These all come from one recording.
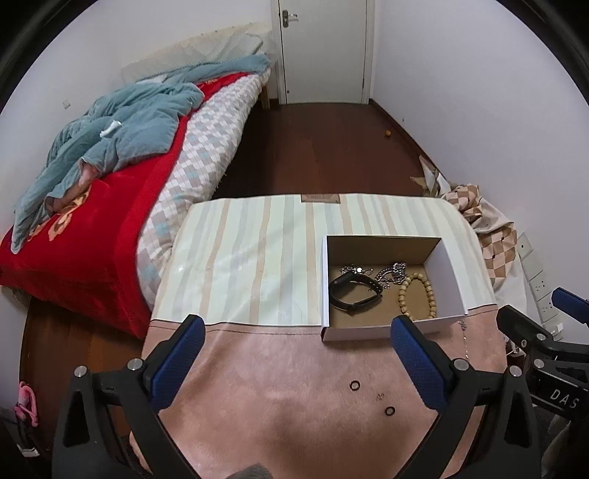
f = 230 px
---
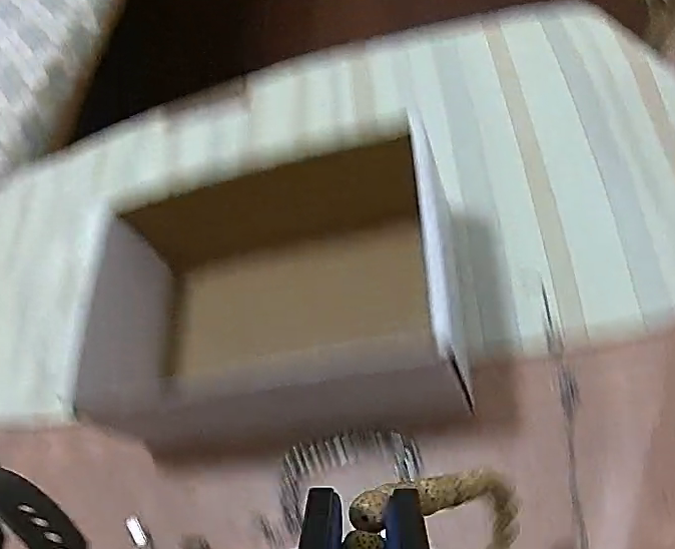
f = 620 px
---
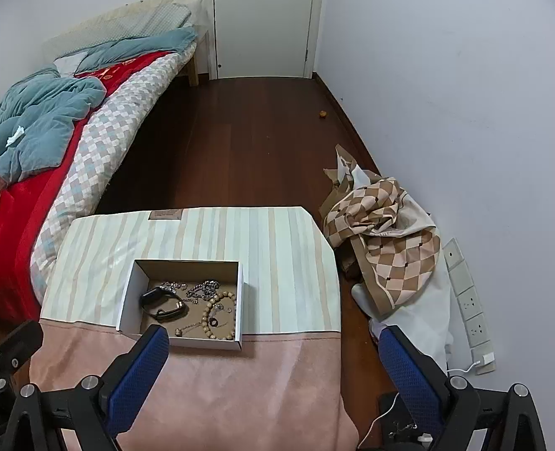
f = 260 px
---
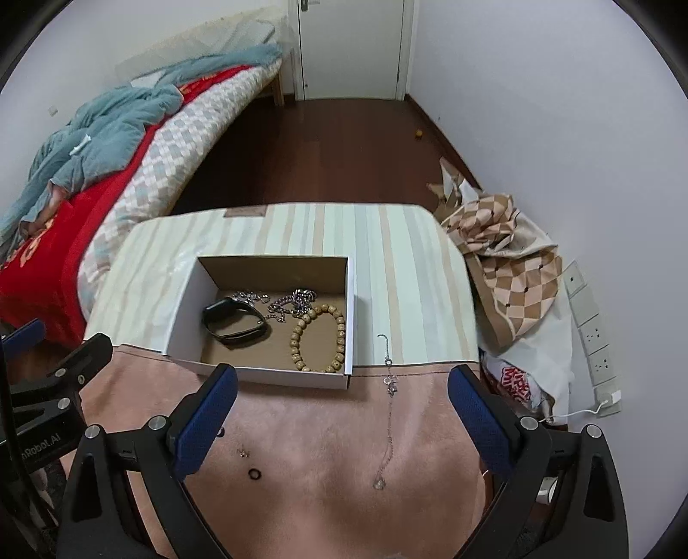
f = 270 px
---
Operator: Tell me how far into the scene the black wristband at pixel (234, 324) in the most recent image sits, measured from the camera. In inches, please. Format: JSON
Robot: {"value_in": 11.8}
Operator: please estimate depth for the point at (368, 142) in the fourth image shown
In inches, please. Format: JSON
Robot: {"value_in": 53.8}
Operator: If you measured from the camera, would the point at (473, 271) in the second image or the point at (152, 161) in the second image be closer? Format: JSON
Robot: {"value": "point at (473, 271) in the second image"}
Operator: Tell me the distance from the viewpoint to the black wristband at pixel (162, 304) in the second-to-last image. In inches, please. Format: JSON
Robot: {"value_in": 15.3}
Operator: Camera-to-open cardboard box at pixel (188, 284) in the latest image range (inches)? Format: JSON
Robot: {"value_in": 9.9}
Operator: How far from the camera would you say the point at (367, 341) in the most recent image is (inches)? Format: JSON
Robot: {"value_in": 11.5}
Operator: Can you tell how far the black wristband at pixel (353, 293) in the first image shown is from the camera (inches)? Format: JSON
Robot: {"value_in": 12.2}
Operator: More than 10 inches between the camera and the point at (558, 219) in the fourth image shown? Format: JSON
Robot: {"value": true}
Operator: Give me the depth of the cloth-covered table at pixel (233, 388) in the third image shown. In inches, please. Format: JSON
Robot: {"value_in": 12.5}
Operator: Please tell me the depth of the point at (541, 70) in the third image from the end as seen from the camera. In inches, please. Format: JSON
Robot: {"value_in": 14.4}
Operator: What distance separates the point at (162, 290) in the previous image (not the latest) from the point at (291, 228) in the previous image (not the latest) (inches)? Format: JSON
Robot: {"value_in": 10.4}
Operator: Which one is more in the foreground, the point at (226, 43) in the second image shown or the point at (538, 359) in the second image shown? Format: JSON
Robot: {"value": "point at (538, 359) in the second image shown"}
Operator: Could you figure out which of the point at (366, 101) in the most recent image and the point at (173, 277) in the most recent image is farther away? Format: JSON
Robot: {"value": "point at (366, 101) in the most recent image"}
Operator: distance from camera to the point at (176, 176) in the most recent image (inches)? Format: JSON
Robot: {"value_in": 20.3}
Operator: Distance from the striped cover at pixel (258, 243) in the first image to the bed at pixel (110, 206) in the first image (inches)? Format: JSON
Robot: {"value_in": 14.3}
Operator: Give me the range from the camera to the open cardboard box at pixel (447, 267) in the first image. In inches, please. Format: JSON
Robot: {"value_in": 10.3}
